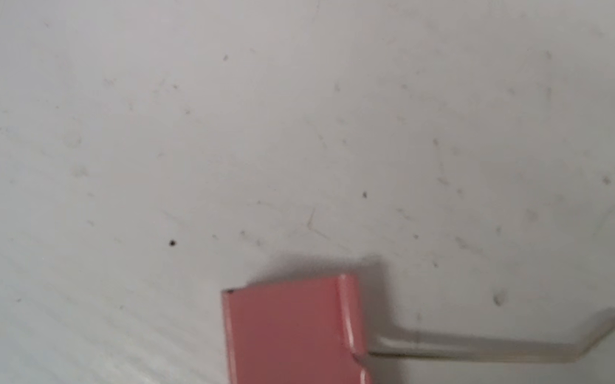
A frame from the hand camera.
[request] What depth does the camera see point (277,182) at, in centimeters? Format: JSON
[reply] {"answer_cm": 10.7}
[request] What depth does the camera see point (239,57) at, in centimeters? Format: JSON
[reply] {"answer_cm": 11.4}
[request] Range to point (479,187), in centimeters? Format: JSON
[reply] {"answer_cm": 10.3}
